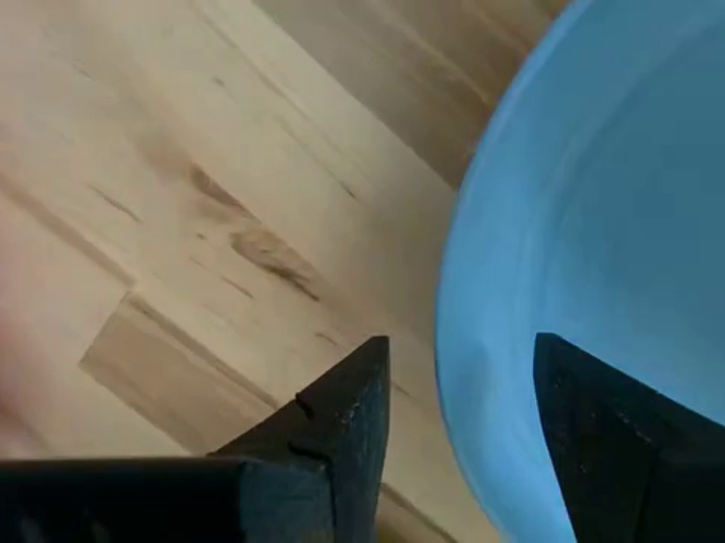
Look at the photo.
The separation between the fingertips and the blue plate at [672, 234] measures 0.061 m.
